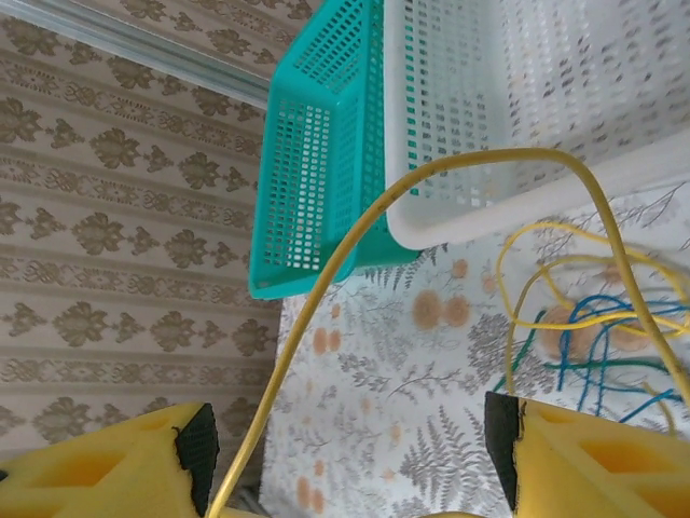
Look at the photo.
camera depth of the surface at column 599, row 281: 0.284 metres
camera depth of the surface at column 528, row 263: 0.332 metres
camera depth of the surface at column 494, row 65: 0.385 metres
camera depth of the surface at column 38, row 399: 0.598 metres
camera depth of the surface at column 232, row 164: 0.780 metres
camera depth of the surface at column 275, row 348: 0.798 metres
